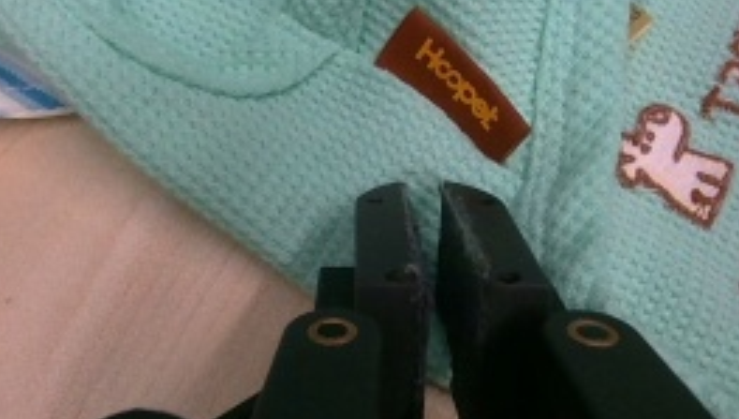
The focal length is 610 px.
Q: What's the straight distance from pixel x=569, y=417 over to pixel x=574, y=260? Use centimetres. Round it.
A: 4
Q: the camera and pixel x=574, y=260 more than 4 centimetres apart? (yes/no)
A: yes
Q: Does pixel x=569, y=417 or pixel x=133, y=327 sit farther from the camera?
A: pixel x=133, y=327
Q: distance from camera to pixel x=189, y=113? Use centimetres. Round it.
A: 10
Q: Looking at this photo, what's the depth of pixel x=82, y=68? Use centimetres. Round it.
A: 10
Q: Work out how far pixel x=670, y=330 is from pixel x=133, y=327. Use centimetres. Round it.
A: 9
